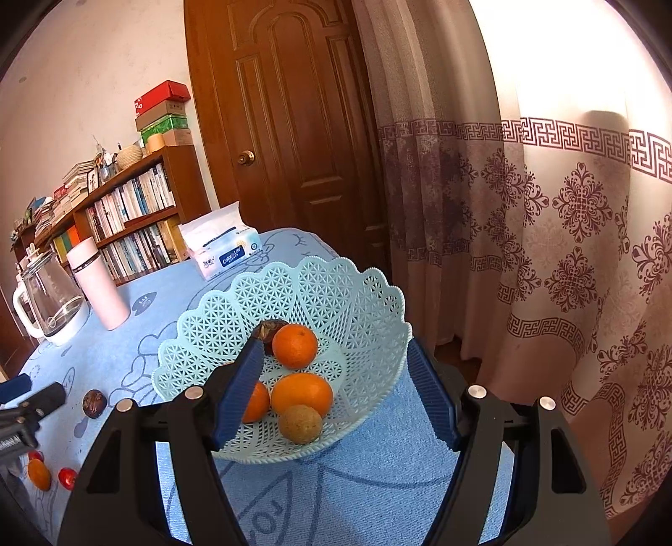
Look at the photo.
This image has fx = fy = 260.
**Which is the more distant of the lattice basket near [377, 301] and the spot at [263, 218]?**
The spot at [263, 218].

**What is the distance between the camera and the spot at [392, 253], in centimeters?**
101.6 centimeters.

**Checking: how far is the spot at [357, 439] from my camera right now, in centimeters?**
15.0 centimeters.

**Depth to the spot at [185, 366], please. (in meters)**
0.194 meters.

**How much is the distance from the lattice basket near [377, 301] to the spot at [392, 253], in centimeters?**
82.9 centimeters.

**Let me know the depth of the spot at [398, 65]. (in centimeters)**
54.4 centimeters.

